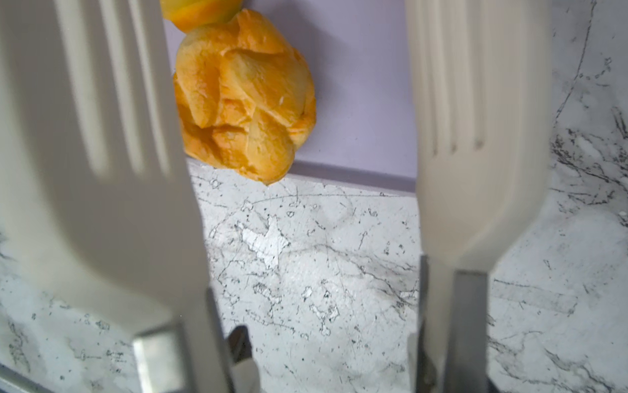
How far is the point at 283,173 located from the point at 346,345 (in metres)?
0.13

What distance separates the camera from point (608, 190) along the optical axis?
0.673ft

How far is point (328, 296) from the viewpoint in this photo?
0.829ft

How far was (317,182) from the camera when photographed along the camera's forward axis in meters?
0.23

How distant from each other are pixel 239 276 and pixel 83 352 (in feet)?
0.46

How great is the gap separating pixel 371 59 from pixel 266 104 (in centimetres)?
7.8

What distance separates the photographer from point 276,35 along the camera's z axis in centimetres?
18.3

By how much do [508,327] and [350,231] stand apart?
12.8 cm

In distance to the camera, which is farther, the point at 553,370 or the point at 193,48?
the point at 553,370

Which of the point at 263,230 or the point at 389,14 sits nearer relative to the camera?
the point at 389,14

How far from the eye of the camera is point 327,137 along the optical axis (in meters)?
0.22

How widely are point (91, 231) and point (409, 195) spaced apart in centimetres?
19.9

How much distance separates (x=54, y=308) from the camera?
0.954 ft

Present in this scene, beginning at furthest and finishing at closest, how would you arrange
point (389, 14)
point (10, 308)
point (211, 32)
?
point (10, 308) → point (389, 14) → point (211, 32)

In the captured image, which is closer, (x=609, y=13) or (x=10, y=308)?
(x=609, y=13)

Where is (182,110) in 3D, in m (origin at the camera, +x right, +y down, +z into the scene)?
(-0.074, -0.047, 0.198)

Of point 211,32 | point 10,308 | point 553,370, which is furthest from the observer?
point 10,308

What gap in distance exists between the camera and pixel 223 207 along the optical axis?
25.1 cm

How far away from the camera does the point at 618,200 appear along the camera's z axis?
0.20 metres

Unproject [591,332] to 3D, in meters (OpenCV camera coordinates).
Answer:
(0.192, 0.087, 0.228)

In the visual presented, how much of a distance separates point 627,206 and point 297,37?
240mm

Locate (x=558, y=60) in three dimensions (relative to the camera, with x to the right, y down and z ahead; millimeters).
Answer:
(155, -80, 191)

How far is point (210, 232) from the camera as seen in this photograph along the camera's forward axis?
256mm
